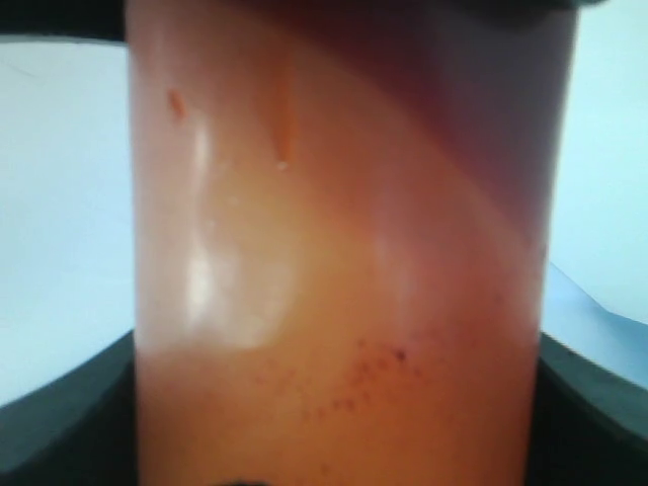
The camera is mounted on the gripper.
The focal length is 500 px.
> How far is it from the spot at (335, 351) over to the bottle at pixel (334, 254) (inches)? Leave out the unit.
0.5
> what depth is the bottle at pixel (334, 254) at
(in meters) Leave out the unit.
0.062
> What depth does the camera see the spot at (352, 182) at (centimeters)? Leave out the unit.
6.1
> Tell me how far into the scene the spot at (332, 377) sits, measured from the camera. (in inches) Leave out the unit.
2.5
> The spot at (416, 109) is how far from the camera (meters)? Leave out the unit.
0.061
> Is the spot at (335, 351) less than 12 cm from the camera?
Yes.
